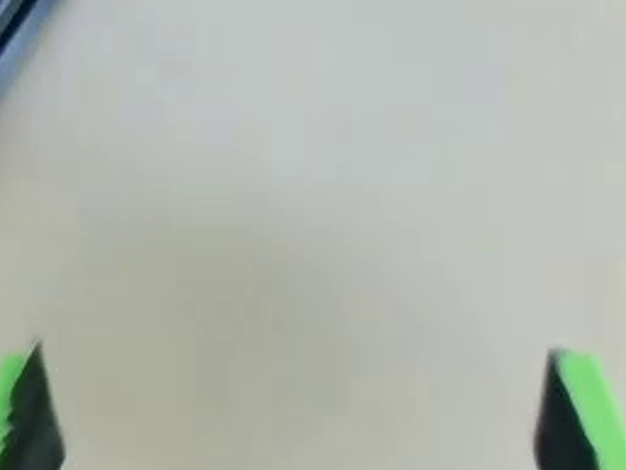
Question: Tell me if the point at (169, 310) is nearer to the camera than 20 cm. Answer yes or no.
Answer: No.

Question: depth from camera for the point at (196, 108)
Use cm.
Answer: 31.2 cm.

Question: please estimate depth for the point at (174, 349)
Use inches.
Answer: 12.8 in.

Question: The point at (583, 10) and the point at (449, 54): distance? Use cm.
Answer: 6.3 cm.

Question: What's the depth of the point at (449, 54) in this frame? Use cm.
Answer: 33.1 cm.

